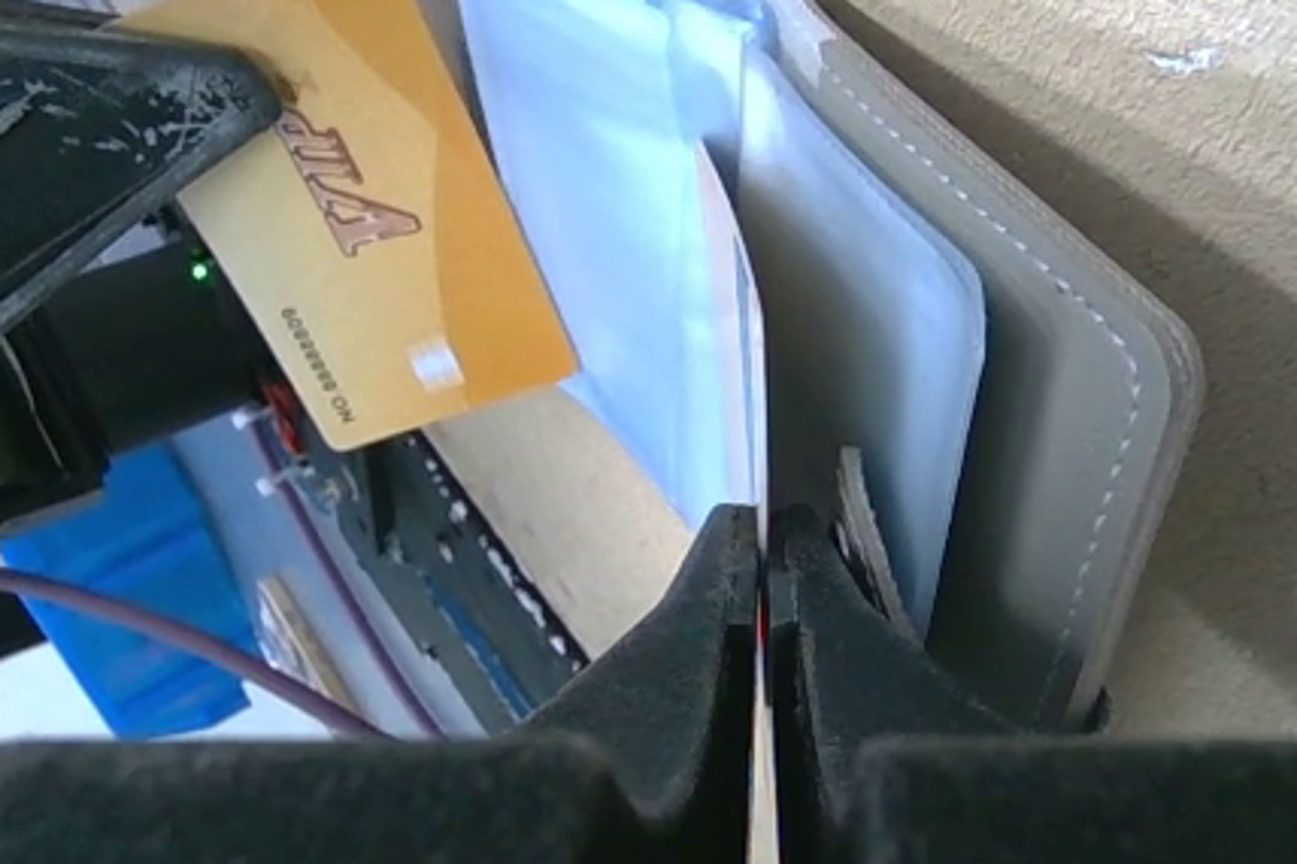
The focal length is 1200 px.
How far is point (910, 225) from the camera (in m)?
0.12
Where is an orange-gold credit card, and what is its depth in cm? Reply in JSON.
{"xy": [365, 186], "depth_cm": 20.6}
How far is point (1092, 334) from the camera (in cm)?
11.0
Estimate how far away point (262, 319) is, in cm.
21.4
